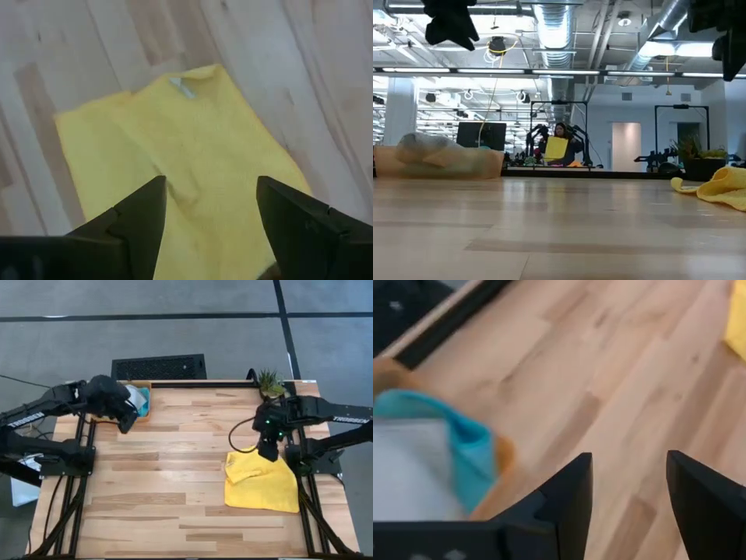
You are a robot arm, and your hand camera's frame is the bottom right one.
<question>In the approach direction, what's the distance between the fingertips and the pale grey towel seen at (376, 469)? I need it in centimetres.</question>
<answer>about 12.7 cm</answer>
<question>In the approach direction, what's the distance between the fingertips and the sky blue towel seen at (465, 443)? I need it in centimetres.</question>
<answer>about 15.7 cm</answer>
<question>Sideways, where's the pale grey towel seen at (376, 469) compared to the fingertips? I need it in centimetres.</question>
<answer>21.3 cm to the left</answer>
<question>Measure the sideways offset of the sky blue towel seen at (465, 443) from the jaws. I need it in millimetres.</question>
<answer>143 mm to the left</answer>
